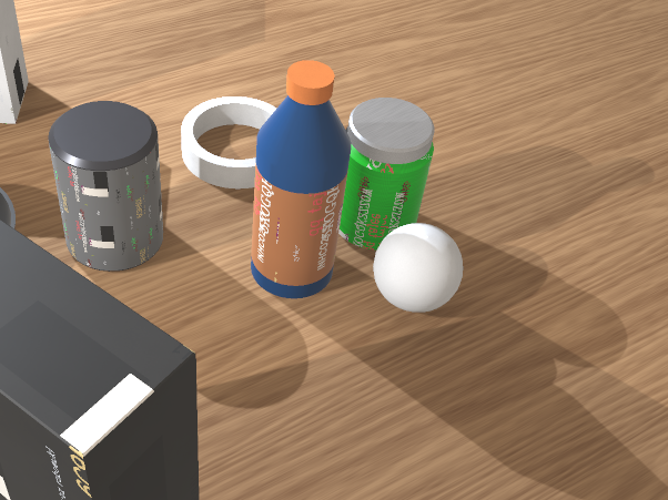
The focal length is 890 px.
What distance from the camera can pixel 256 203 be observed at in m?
0.63

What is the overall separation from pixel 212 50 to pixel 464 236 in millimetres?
330

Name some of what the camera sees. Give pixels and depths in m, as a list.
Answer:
- jar (385, 169): 0.649 m
- can (108, 184): 0.605 m
- ball (417, 267): 0.628 m
- bottle (300, 186): 0.589 m

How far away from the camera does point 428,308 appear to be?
2.128 ft

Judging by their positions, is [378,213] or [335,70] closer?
[378,213]

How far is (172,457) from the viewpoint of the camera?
0.40 meters

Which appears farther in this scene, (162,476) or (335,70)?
(335,70)

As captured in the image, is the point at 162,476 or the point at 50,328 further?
the point at 162,476

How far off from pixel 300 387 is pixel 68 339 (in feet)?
0.90

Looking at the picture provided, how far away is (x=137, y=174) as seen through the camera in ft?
2.01

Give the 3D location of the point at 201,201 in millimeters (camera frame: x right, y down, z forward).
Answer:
(-110, -40, 735)

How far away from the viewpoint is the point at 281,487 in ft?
1.85

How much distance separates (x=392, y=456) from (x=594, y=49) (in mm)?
563

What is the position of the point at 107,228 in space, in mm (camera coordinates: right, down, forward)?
(-162, -15, 635)

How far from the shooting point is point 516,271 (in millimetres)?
716

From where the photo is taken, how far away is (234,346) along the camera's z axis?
63.7 cm

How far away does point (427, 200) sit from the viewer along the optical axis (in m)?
0.76

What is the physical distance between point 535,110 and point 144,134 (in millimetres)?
417
